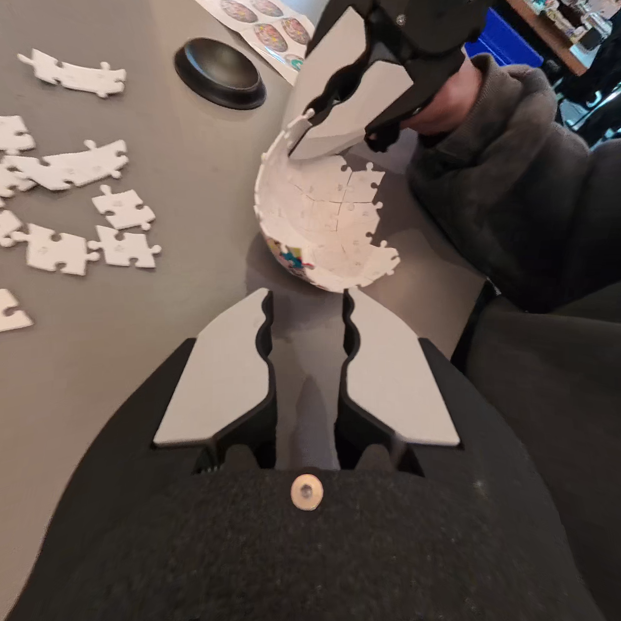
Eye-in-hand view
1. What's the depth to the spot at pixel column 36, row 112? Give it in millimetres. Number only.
186
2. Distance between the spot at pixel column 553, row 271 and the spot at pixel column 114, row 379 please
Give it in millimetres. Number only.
411
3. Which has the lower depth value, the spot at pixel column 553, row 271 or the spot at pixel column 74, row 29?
spot at pixel column 74, row 29
